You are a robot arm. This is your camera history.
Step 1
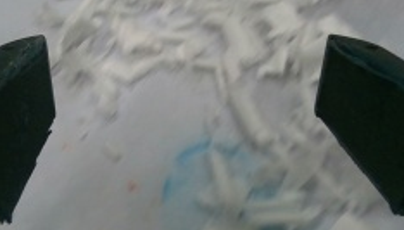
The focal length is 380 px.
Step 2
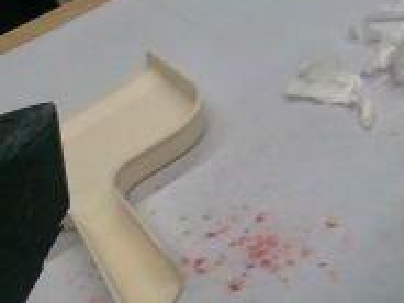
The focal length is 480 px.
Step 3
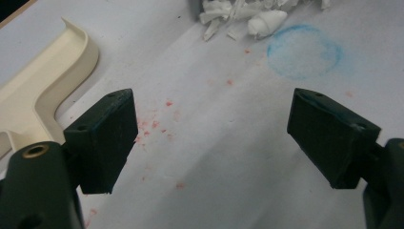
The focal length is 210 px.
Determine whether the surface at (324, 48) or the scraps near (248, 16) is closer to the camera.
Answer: the surface at (324, 48)
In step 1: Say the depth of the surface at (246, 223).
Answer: 15.4cm
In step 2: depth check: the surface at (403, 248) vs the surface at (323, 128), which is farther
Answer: the surface at (323, 128)
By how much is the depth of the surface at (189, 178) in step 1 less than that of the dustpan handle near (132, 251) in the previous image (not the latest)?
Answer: 5.9cm
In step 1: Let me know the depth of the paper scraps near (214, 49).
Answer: 19.6cm
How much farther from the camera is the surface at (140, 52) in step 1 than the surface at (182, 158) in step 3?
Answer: 7.3cm
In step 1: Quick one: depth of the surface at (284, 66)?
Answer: 18.9cm
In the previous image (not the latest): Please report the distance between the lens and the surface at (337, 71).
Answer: 28.1cm
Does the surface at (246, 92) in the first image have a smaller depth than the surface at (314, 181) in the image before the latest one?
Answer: yes
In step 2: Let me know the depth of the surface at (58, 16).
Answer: 50.6cm
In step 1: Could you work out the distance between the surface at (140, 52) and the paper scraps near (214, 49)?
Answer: 4.0cm
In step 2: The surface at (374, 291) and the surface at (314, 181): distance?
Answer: 6.4cm
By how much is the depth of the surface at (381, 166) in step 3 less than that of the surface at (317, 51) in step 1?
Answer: 13.2cm
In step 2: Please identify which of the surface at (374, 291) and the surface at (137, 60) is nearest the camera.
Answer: the surface at (374, 291)
